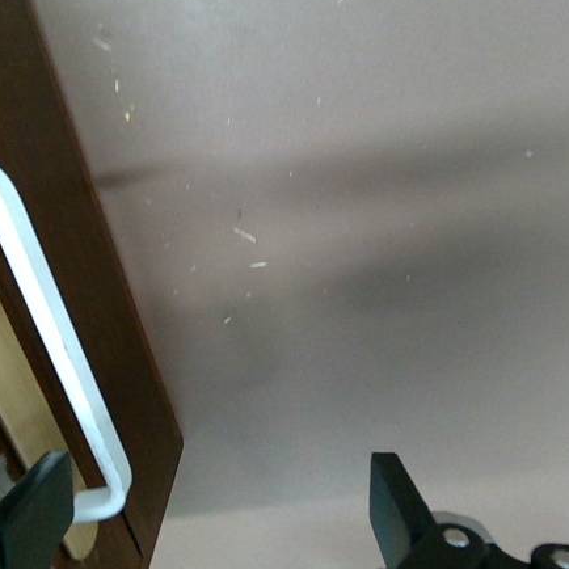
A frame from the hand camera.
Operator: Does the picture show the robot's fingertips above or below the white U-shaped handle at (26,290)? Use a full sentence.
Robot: The robot's fingertips appear below the white U-shaped handle at (26,290) in the picture.
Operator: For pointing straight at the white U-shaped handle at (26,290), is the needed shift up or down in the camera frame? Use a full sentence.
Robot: In this camera frame, the fingers aim at the white U-shaped handle at (26,290) once they move up.
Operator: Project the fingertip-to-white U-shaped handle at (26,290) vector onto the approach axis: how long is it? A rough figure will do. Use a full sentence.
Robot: To be level with the white U-shaped handle at (26,290), the gripper must still advance 0.03 metres.
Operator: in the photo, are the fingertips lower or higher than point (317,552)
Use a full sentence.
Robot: In the photo, the fingertips appear higher than point (317,552).
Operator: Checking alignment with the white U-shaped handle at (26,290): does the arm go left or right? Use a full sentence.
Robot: In the photo, the white U-shaped handle at (26,290) is found to the left of the gripper.
